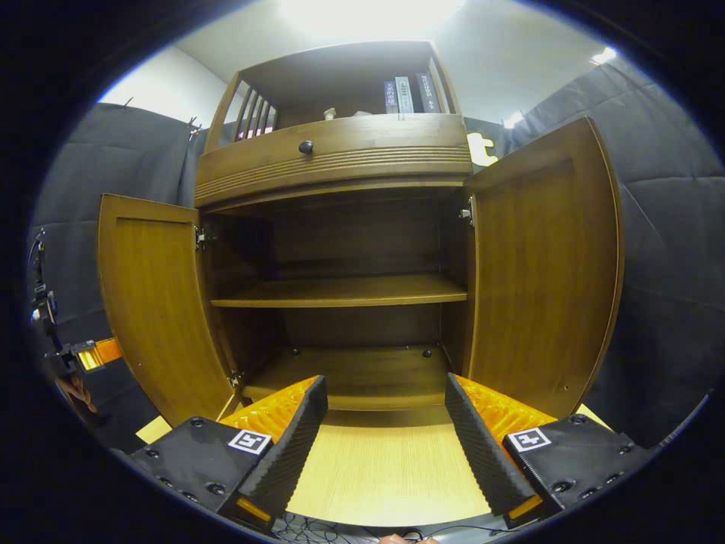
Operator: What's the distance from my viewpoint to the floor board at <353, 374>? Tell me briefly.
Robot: The depth is 60.2 cm.
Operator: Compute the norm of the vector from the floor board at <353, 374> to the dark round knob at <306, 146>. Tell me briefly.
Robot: Looks like 61.2 cm.
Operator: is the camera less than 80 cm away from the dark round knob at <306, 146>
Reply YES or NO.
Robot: YES.
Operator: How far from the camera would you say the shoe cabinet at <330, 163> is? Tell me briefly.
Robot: 38.3 cm or so.
